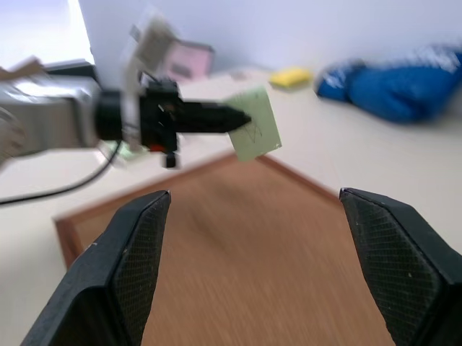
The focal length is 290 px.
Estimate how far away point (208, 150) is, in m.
0.495
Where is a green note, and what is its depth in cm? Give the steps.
Position in the image: (254, 123)
Opposite edges: (241, 92), (261, 155)
Size in the image = √((261 − 241)² + (155 − 92)²) = 66 px
Physical size ≈ 6.6 cm
Distance = focal length × physical size / size in the image = 290 × 6.6 / 66 = 29.0 cm
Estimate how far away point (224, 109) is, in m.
0.268
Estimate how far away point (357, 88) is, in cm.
58.3
